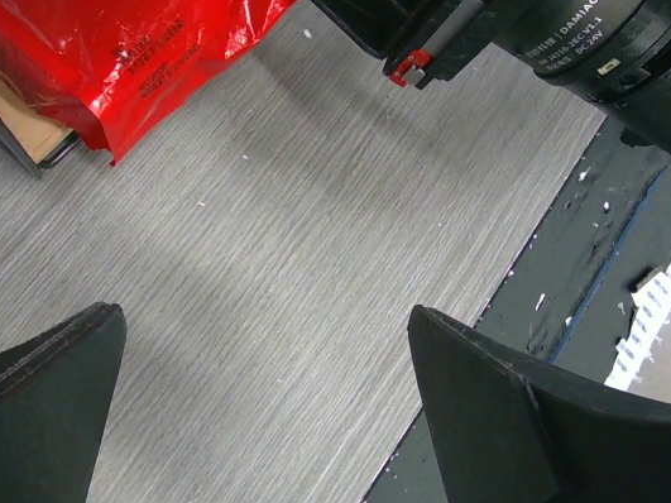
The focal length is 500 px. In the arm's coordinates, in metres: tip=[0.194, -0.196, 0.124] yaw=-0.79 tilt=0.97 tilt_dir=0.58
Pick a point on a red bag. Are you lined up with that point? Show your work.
Red bag: at (105, 37)
Where the gripper would land if lowered straight down: (207, 303)
Offset right in the image ≈ -0.049 m
Offset up in the image ≈ 0.096 m
Image right, in the arm's axes = (cos(yaw), sin(yaw)) = (cos(-0.79), sin(-0.79)) = (0.704, -0.710)
Image up, in the arm's axes = (-sin(yaw), cos(yaw)) = (0.710, 0.704)
Move = offset right × image right + offset up × image up = -0.049 × (0.704, -0.710) + 0.096 × (0.710, 0.704) = (0.034, 0.102) m
Target = tip + move = (0.194, -0.196) + (0.034, 0.102) = (0.228, -0.094) m
Length of the move = √(0.034² + 0.102²) = 0.108 m
Lined up (within 0.02 m)? 0.108 ≥ 0.02, so no
